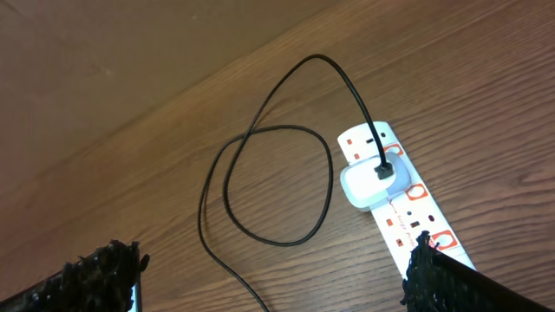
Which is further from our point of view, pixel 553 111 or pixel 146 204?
pixel 146 204

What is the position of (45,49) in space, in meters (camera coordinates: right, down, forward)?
(-0.363, -0.166, 0.441)

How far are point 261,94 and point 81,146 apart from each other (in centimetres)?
45.9

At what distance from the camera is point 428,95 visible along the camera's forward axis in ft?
1.189

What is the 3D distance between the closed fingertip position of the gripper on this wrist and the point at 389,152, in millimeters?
246

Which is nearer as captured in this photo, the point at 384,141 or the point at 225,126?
the point at 384,141

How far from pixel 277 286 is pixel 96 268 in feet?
1.025

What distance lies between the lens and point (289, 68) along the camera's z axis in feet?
1.569

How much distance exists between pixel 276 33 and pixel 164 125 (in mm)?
279

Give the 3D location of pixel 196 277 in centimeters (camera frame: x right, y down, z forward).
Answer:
(-11.3, 17.7, 40.3)

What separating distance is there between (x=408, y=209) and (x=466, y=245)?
0.066 m

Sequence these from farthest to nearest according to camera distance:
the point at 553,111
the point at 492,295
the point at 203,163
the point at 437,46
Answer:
the point at 203,163
the point at 437,46
the point at 553,111
the point at 492,295

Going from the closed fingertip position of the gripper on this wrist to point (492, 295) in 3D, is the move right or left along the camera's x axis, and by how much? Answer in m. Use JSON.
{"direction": "right", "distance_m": 0.048}

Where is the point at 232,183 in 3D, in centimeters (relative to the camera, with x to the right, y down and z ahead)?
(-6.5, 4.4, 43.7)

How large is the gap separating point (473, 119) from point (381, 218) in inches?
6.46

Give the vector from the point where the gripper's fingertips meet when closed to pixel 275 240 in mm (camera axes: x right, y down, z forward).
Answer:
(1, 79, 280)

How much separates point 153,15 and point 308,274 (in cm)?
44.0

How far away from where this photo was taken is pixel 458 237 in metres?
0.293

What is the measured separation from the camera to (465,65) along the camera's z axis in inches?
14.08

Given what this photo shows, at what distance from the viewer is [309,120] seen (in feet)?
1.392

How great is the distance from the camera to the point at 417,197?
302mm

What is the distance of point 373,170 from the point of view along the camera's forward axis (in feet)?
0.977

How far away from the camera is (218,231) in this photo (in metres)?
0.416

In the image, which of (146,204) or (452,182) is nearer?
(452,182)

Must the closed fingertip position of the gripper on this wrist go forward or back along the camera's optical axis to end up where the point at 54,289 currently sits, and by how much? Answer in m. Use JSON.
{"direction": "back", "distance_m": 0.033}

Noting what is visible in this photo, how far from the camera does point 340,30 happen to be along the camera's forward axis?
46.3 centimetres

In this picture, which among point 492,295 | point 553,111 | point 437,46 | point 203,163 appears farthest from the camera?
point 203,163
